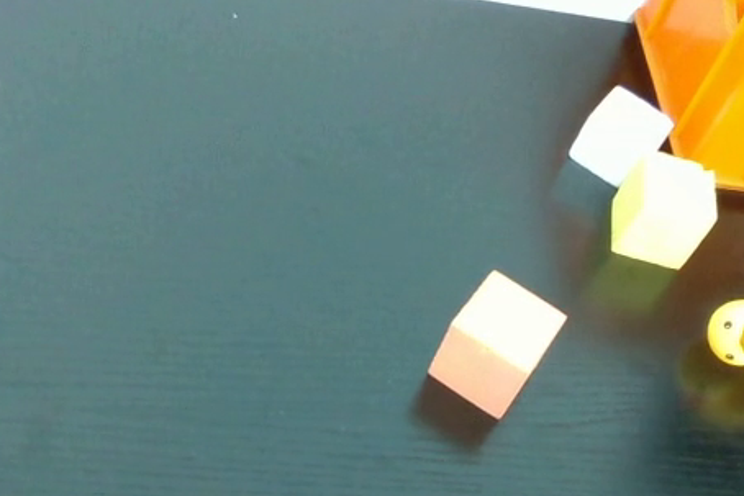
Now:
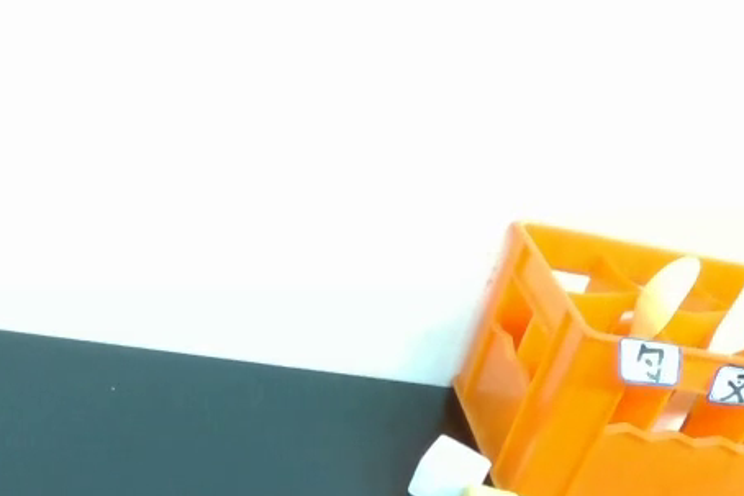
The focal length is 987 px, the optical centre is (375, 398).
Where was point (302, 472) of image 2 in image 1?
[447, 127]
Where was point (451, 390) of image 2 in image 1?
[632, 26]
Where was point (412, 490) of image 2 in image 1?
[573, 153]
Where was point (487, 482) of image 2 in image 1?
[665, 147]
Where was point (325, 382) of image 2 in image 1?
[480, 13]
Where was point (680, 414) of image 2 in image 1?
out of view
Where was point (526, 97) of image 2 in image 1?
out of view
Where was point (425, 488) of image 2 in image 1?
[589, 152]
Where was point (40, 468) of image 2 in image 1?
[156, 113]
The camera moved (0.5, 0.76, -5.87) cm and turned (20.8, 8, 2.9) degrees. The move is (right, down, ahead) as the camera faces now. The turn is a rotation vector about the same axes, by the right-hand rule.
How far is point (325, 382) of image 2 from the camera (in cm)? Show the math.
Match in image 1: (480, 13)
Lens distortion: small
Corrected for the turn = (480, 13) rotated by (-20.8, -8, -2.9) degrees = (328, 389)
Disparity in y = 389 - 382 = 7 px, too small to triangulate
Depth by eye ≈ 68.4 cm
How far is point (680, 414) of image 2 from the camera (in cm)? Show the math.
Match in image 1: out of view, so can't triangulate
Depth by eye ≈ 59.1 cm
